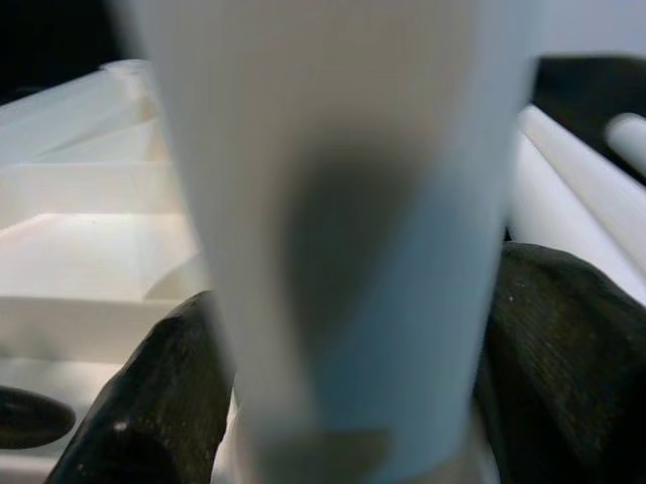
Which is closer: the surface at (274,391), the surface at (104,246)?
Answer:
The surface at (274,391), I think.
More than 5 centimeters between the camera and the surface at (574,292)?
Answer:
yes
Where along the depth axis is the surface at (498,311), counting from the camera?
Answer:
The surface at (498,311) sits about 7.0 centimeters away.
What's the distance between the surface at (482,425) and the surface at (574,292)?
Answer:
Roughly 2.8 centimeters.
